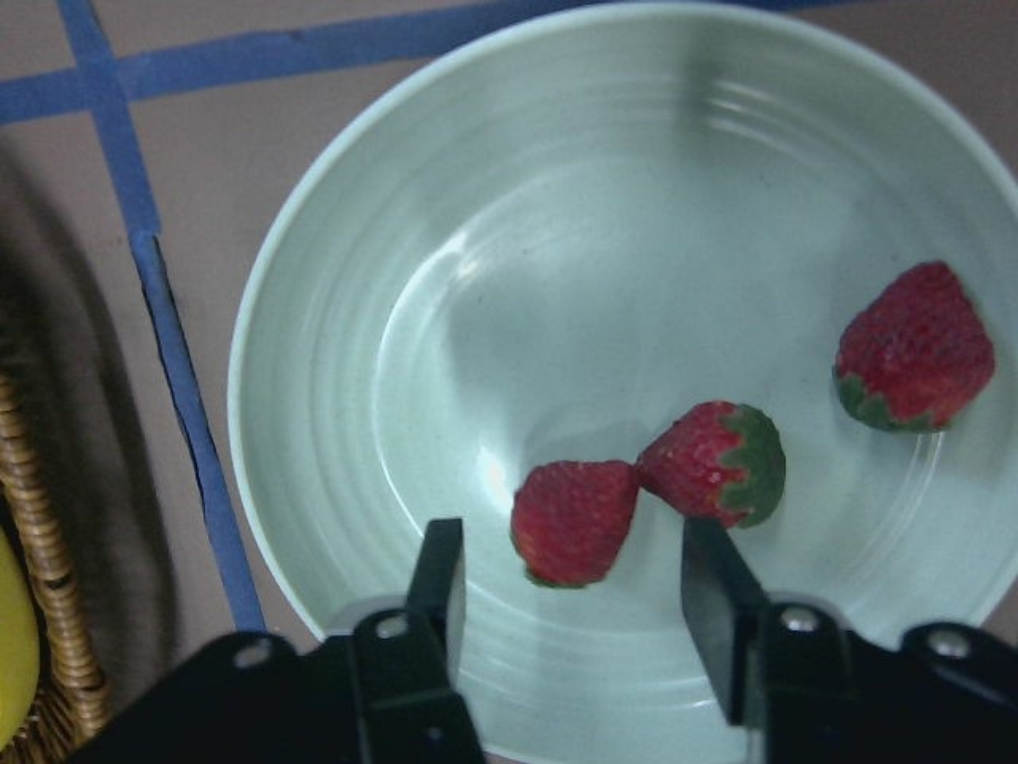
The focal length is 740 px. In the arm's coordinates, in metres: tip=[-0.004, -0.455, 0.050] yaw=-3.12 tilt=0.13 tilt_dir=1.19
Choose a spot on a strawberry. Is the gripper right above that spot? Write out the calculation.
Strawberry: pixel (913, 362)
Spot straight below the gripper: (575, 501)
Offset right in the picture ≈ 0.074 m
Offset up in the picture ≈ 0.037 m
Picture right, in the arm's axes = (cos(yaw), sin(yaw)) = (cos(-3.12), sin(-3.12)) = (-1.000, -0.022)
Picture up, in the arm's axes = (-sin(yaw), cos(yaw)) = (0.022, -1.000)
Move = offset right · picture right + offset up · picture up = 0.074 · (-1.000, -0.022) + 0.037 · (0.022, -1.000) = (-0.073, -0.039) m
New position = tip + move = (-0.004, -0.455) + (-0.073, -0.039) = (-0.077, -0.494) m
Distance to move = √((-0.073)² + (-0.039)²) = 0.083 m
Lined up (within 0.02 m)? 0.083 ≥ 0.02, so no
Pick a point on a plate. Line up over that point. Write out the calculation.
Plate: pixel (616, 215)
Spot straight below the gripper: (575, 501)
Offset right in the picture ≈ 0.008 m
Offset up in the picture ≈ 0.067 m
Picture right, in the arm's axes = (cos(yaw), sin(yaw)) = (cos(-3.12), sin(-3.12)) = (-1.000, -0.022)
Picture up, in the arm's axes = (-sin(yaw), cos(yaw)) = (0.022, -1.000)
Move = offset right · picture right + offset up · picture up = 0.008 · (-1.000, -0.022) + 0.067 · (0.022, -1.000) = (-0.007, -0.067) m
New position = tip + move = (-0.004, -0.455) + (-0.007, -0.067) = (-0.011, -0.522) m
Distance to move = √((-0.007)² + (-0.067)²) = 0.067 m
Lined up already (within 0.02 m)? 0.067 ≥ 0.02, so no
